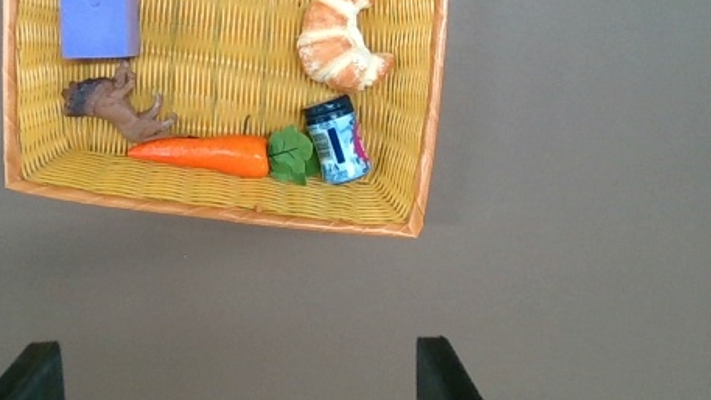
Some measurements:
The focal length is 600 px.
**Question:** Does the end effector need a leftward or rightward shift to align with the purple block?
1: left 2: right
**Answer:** 1

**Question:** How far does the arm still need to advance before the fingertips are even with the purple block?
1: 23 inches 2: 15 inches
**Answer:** 2

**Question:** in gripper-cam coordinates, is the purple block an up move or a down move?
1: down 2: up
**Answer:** 2

